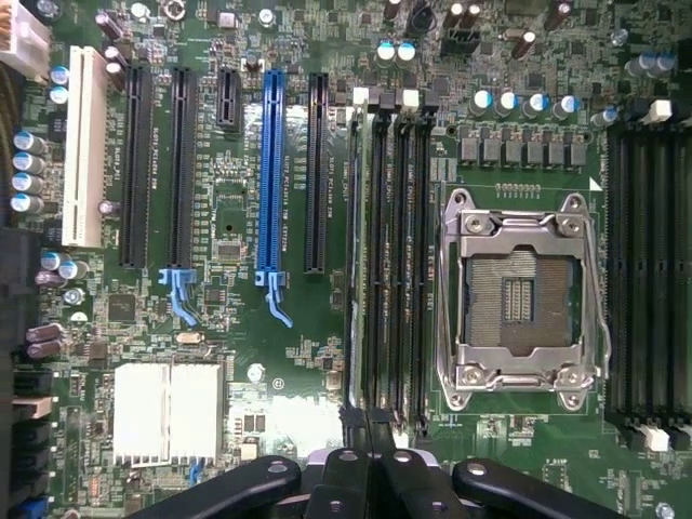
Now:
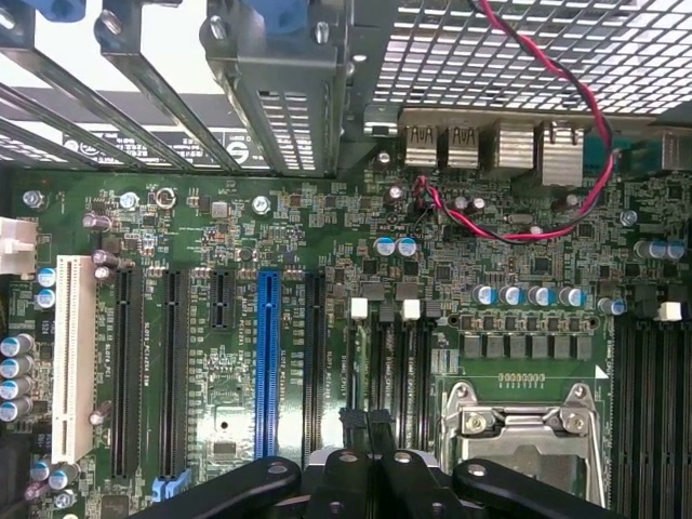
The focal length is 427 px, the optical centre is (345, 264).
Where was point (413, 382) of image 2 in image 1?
[413, 189]
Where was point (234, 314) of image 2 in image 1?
[240, 116]
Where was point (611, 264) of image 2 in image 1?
[603, 82]
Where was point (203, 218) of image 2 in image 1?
[211, 30]
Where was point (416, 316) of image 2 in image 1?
[416, 105]
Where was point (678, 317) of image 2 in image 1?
[668, 114]
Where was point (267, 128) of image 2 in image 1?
out of view
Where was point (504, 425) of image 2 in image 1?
[501, 225]
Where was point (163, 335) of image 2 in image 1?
[171, 139]
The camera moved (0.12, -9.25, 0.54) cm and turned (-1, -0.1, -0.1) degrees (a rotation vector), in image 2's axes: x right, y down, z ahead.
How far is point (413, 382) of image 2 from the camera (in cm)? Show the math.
In image 1: (413, 189)
Lens distortion: small
Corrected for the turn = (413, 189) rotated by (1, 0.1, 0.1) degrees = (414, 181)
Parallax in y = 181 − 382 = -201 px
Pixels from centre = 181 − 264 = -83 px
Depth = (focal length × move down − pixels from centre × move ahead) ÷ parallax = (427 × (-9.25) − (-83) × 0.54) ÷ (-201) = (-3949.75 − (-44.82)) ÷ (-201) = -3904.93 ÷ (-201) = 19.4 cm
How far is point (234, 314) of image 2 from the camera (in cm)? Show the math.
In image 1: (240, 116)
Lens distortion: small
Corrected for the turn = (240, 116) rotated by (1, 0.1, 0.1) degrees = (240, 107)
Parallax in y = 107 − 314 = -207 px
Pixels from centre = 107 − 264 = -157 px
Depth = (focal length × move down − pixels from centre × move ahead) ÷ parallax = (427 × (-9.25) − (-157) × 0.54) ÷ (-207) = (-3949.75 − (-84.78)) ÷ (-207) = -3864.97 ÷ (-207) = 18.7 cm
